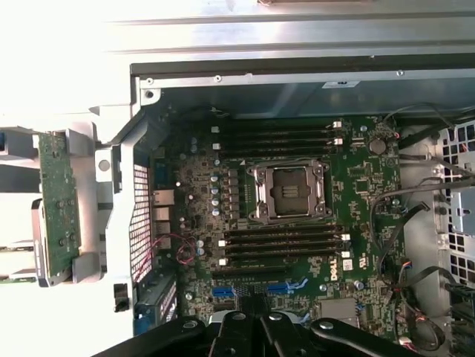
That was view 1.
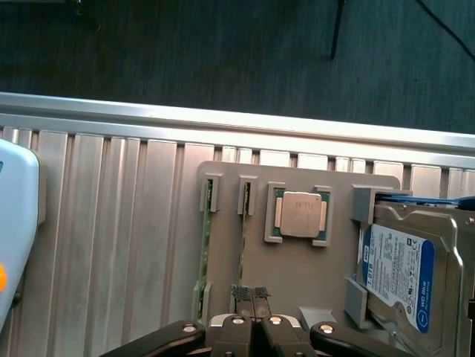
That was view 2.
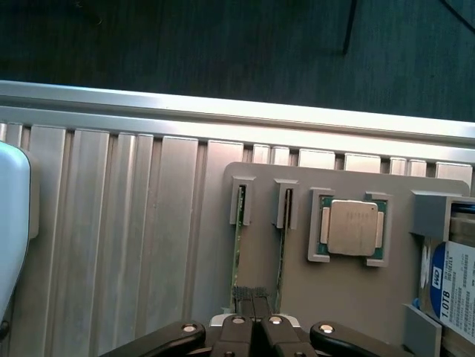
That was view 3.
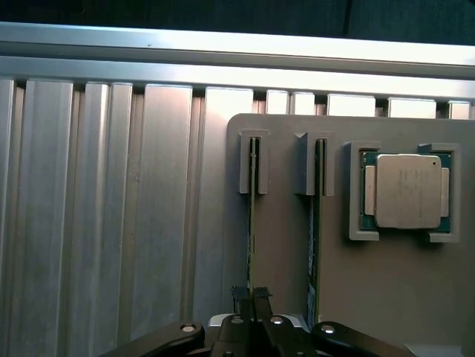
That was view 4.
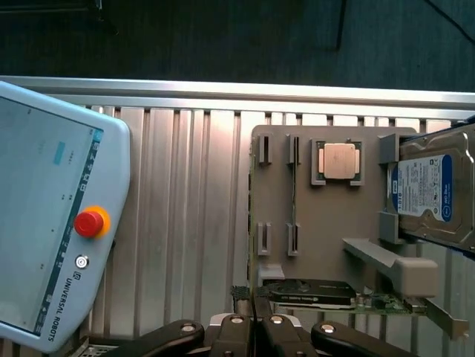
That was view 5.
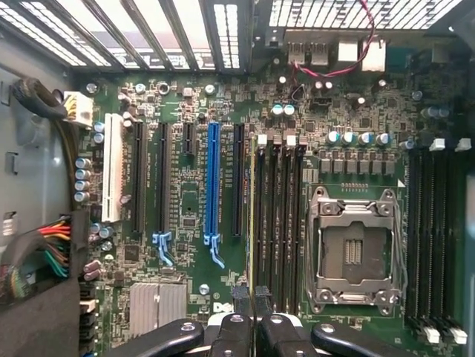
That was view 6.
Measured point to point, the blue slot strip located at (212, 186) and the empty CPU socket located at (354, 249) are 12.8 cm apart.
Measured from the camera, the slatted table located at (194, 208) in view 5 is 38.0 cm away.
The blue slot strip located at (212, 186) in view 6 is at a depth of 23.7 cm.
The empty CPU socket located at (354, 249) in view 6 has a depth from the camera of 24.0 cm.
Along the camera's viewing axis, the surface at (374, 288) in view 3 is 24.4 cm out.
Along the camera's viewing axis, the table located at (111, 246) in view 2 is 30.9 cm out.
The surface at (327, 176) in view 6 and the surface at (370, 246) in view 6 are 6.7 cm apart.
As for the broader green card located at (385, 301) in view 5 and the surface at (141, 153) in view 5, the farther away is the surface at (141, 153) in view 5.
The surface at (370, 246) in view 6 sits 23.9 cm from the camera.
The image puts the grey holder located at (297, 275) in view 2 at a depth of 29.8 cm.
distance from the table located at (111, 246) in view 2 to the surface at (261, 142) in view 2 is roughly 19.4 cm
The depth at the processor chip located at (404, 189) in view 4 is 16.8 cm.
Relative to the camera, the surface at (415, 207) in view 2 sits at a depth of 20.3 cm.
